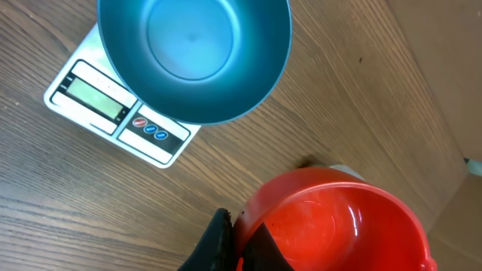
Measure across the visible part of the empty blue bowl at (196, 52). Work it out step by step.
Actual size ≈ 15.6 cm
Opposite edges: (111, 62), (286, 62)
Size in pixels = 286 − 111 = 175 px
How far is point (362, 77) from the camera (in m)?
0.43
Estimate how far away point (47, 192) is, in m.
0.28
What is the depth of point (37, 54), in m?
0.24
